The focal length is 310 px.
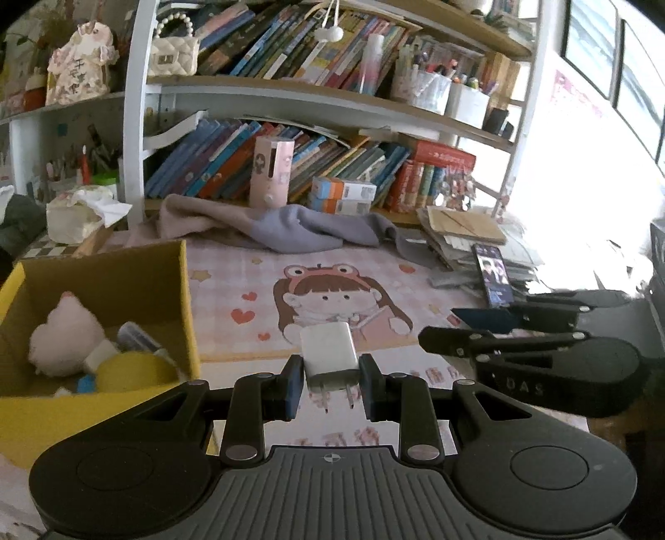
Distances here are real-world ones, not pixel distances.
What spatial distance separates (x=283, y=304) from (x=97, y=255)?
0.278 m

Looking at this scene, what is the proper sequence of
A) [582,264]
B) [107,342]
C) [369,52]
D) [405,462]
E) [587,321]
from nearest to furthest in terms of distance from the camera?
1. [405,462]
2. [587,321]
3. [107,342]
4. [369,52]
5. [582,264]

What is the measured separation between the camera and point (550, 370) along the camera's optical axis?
10.7 centimetres

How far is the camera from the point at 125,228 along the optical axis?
0.578 metres

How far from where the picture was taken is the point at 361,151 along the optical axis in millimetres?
710

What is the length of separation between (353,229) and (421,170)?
32.7 centimetres

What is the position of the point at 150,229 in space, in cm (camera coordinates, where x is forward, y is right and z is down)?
(50.5, -34.6, -11.0)

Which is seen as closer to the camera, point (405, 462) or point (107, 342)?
point (405, 462)

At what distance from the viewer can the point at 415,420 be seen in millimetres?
73

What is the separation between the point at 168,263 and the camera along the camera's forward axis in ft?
1.080

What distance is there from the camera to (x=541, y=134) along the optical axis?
0.992 m

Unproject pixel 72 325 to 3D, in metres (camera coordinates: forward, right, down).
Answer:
(0.246, -0.284, 0.041)

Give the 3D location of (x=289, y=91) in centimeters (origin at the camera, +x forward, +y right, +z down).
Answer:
(55.2, -9.3, -41.2)

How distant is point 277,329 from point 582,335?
0.361 metres

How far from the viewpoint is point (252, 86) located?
0.531 meters

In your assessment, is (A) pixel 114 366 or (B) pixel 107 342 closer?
(A) pixel 114 366

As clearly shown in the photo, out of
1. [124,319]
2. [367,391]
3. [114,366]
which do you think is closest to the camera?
[367,391]

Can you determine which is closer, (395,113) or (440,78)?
(440,78)

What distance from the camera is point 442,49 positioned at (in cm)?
59.0

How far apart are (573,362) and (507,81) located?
0.897 metres

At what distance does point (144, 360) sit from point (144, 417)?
7.72 inches

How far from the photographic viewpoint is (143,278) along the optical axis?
32.2cm

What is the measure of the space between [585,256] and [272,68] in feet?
5.377
